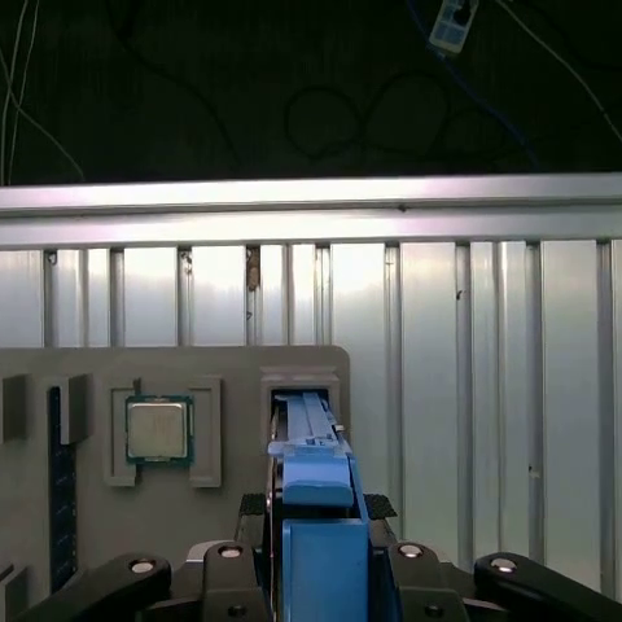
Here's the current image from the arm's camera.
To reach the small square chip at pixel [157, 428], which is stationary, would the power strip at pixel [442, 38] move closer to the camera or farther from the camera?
closer
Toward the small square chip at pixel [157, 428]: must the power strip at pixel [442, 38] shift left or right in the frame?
left
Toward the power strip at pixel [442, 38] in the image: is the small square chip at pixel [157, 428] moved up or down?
up
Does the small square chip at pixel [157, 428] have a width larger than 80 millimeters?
no
